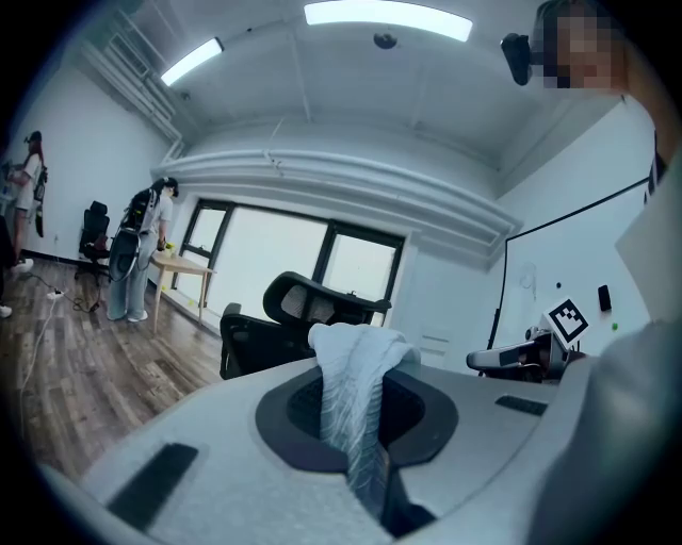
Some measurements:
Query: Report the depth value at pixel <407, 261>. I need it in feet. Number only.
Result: 5.1
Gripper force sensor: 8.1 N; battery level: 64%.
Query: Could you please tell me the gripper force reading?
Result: It is 8.1 N.
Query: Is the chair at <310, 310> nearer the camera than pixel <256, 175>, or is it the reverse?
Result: chair at <310, 310>
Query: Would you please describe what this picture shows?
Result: A wide-angle view of a white room with a pale cloth held at a gripper in the foreground, office chairs, a whiteboard, windows, and several people, some wearing backpack-like gear.
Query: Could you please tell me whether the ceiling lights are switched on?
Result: Yes, the ceiling lights are on.
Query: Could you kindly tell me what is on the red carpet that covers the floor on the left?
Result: The floor is wood-look planks, not red carpet.
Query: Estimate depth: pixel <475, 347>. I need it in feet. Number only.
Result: 4.4
